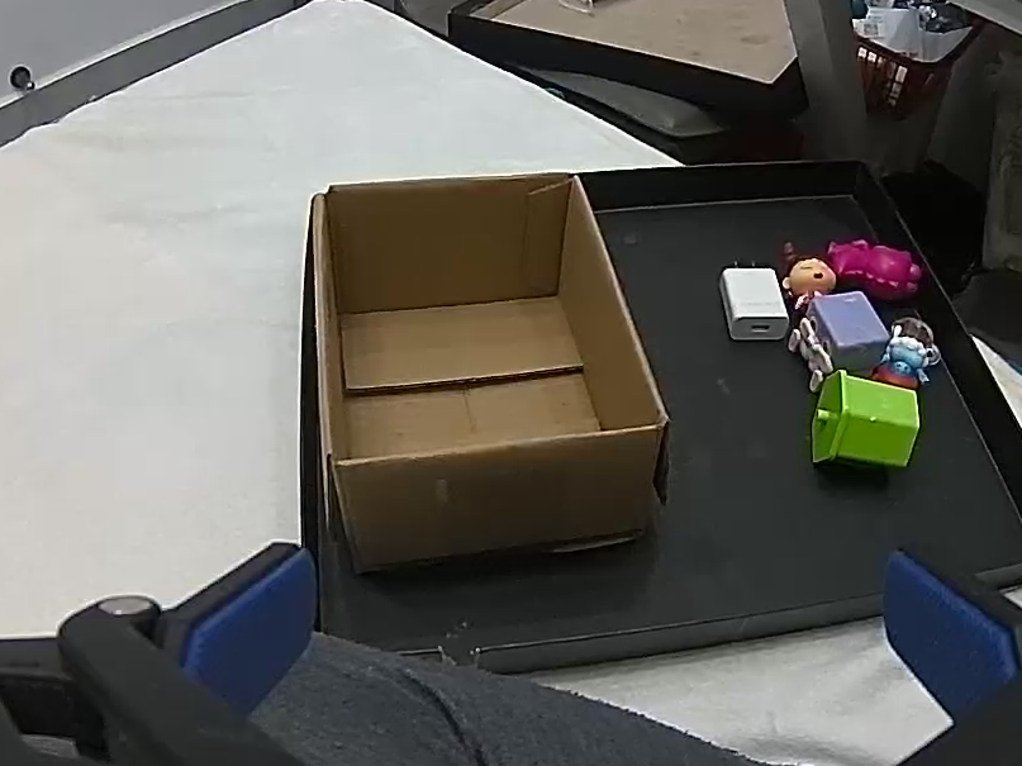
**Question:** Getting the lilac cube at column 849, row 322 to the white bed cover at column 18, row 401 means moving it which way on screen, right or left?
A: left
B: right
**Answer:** A: left

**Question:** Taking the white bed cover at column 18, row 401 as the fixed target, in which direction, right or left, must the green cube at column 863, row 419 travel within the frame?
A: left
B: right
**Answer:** A: left

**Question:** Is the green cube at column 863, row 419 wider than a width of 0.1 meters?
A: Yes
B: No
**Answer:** B: No

